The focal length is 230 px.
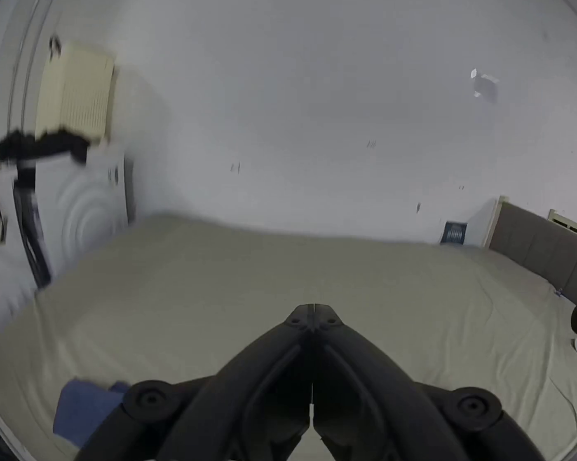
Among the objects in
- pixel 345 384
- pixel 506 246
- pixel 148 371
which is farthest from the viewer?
pixel 506 246

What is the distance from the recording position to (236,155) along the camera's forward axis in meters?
1.058

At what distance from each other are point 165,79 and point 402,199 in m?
1.390

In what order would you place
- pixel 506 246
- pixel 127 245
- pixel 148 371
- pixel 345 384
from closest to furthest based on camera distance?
pixel 345 384 → pixel 148 371 → pixel 127 245 → pixel 506 246

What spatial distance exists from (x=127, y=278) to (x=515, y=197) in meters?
2.193

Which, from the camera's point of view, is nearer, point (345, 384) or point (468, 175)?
point (345, 384)

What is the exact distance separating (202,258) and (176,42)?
1069mm

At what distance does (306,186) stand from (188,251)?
0.609 m

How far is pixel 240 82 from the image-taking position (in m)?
0.934

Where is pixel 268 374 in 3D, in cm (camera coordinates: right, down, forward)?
(-0.8, 4.7, 6.7)

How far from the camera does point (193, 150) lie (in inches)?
41.31

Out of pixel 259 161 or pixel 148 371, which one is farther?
pixel 259 161

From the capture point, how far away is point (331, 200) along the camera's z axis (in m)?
1.127

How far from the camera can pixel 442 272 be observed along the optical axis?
85.8 cm

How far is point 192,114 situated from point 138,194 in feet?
1.752

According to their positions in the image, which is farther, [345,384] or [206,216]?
[206,216]

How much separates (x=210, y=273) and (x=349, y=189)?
0.749 meters

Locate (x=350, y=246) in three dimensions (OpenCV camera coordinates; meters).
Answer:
(0.291, 0.080, 1.077)

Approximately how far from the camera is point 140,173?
1.089 metres

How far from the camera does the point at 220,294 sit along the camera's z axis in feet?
2.133

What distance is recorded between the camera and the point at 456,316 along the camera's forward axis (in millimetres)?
588

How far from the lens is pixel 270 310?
0.614 meters

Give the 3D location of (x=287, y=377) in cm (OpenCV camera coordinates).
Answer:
(-0.2, 5.5, 7.7)
